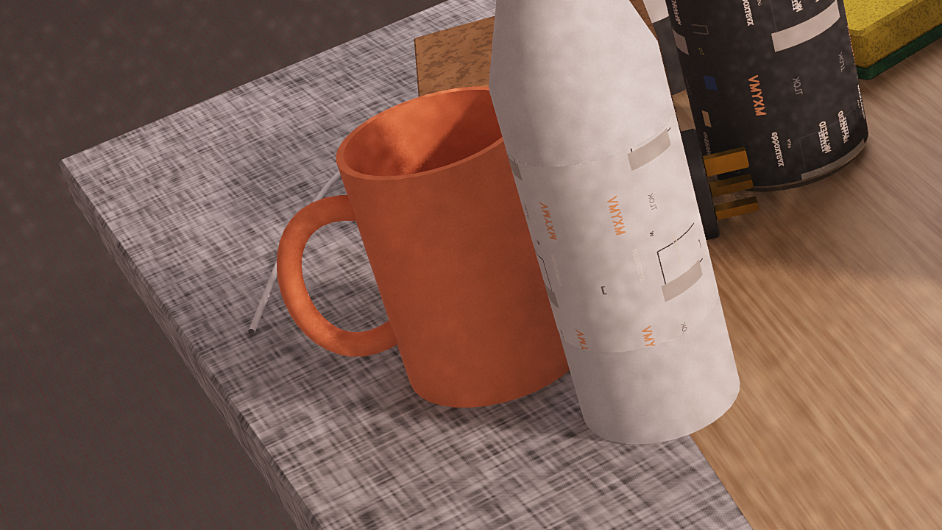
Depth reading at point (184,181)? (Unit: mm) 1035
How big is the depth gap between point (268,101) and point (685,487)? (Unit: mm) 433
How far is point (268,101) located from the mug at pixel (437,253)? (Unit: mm) 406
Between point (255,182) and point (664,85), which is at greater depth? point (255,182)
